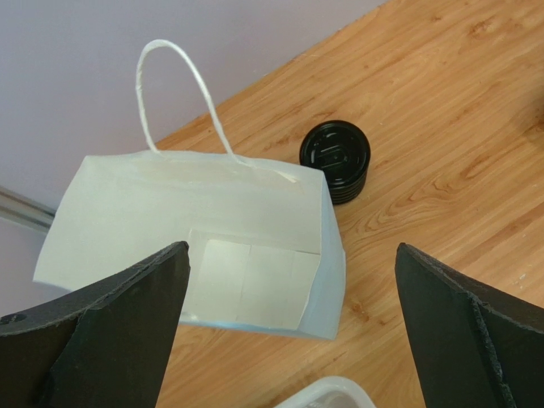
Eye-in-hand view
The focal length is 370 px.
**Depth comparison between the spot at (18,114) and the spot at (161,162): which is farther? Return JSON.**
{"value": "spot at (18,114)"}

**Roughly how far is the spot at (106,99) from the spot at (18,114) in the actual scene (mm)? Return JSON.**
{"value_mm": 109}

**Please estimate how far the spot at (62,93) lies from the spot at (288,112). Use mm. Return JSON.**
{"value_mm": 326}

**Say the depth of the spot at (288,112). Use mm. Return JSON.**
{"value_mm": 615}

